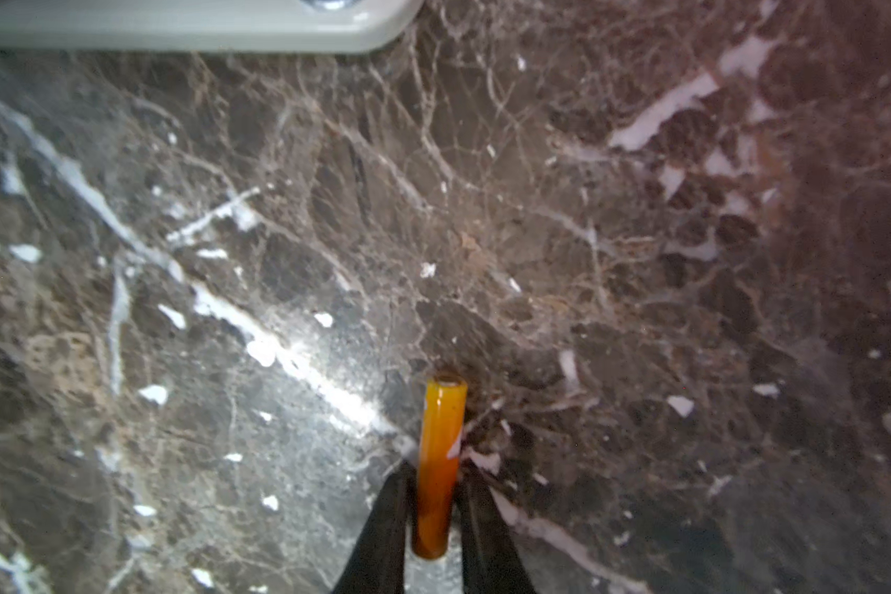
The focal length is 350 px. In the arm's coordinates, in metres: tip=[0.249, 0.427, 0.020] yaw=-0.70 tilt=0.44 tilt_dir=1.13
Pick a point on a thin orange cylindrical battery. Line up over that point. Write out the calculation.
Thin orange cylindrical battery: at (447, 388)
Going straight down, the gripper lands at: (427, 493)
Gap right in the image ≈ 0.006 m
Gap up in the image ≈ 0.029 m
Image right, in the arm's axes = (cos(yaw), sin(yaw)) = (cos(-0.70), sin(-0.70)) = (0.765, -0.644)
Image up, in the arm's axes = (-sin(yaw), cos(yaw)) = (0.644, 0.765)
Move = gap right · image right + gap up · image up = 0.006 · (0.765, -0.644) + 0.029 · (0.644, 0.765) = (0.023, 0.018) m
Goal = tip + move = (0.249, 0.427) + (0.023, 0.018) = (0.272, 0.445) m
Distance to move = √(0.023² + 0.018²) = 0.029 m
Lined up before the move (within 0.02 m)? 0.029 ≥ 0.02, so no
